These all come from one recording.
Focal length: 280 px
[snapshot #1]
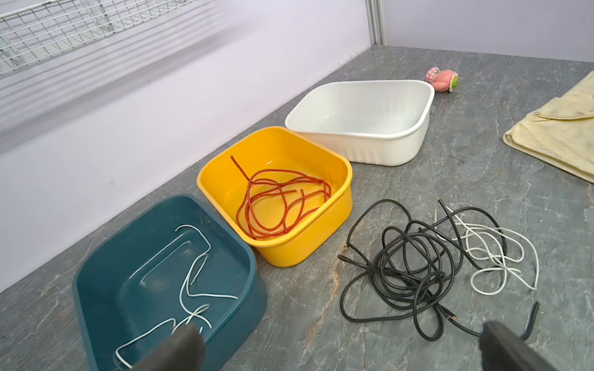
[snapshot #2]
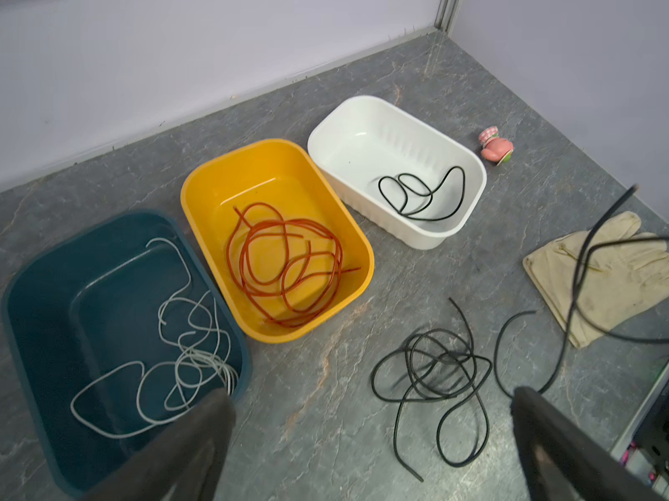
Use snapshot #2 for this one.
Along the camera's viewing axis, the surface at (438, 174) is 45.0cm out.
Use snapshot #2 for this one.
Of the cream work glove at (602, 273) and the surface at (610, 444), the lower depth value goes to the surface at (610, 444).
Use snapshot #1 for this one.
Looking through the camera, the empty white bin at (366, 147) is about 41.7cm away.
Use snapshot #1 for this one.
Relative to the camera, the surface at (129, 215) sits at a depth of 58.3cm.
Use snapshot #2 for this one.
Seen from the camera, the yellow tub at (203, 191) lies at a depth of 39.3cm.
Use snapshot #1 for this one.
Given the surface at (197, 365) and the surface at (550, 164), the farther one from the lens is the surface at (550, 164).
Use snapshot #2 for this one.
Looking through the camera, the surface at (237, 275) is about 38.2cm away.
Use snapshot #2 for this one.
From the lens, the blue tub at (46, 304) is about 34.5cm away.
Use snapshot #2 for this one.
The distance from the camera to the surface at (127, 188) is 44.7cm.
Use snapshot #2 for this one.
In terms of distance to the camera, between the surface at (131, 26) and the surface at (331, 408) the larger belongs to the surface at (131, 26).
